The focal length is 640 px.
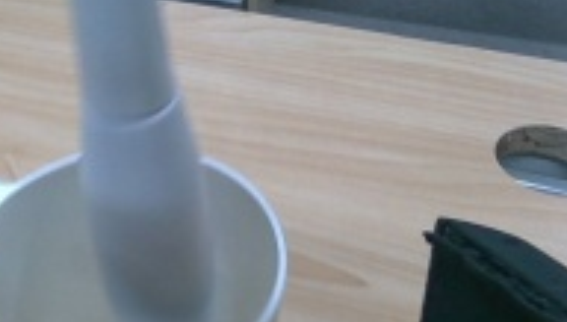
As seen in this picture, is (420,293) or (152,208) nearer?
(152,208)

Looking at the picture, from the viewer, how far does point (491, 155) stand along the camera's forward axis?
0.33 meters

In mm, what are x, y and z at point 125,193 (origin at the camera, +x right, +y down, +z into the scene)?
(-35, 7, 140)

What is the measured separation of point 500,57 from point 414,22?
1201mm

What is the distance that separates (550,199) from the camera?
305 millimetres

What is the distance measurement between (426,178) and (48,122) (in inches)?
7.55

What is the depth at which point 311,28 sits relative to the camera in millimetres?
407

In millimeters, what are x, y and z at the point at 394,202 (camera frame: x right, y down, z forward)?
(47, 19, 298)

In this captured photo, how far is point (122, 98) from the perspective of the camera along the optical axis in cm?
13.1

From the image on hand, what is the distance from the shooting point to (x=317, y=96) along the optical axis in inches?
14.02

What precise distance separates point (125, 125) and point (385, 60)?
0.27 metres

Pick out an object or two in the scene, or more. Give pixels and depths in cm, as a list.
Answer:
- grommet (553, 158): 34.9 cm

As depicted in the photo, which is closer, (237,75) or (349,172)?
(349,172)

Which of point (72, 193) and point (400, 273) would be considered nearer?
point (72, 193)

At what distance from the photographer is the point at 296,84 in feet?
1.19

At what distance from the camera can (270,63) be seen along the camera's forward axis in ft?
1.24

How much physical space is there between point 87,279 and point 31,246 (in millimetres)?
27

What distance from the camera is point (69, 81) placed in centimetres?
35.9
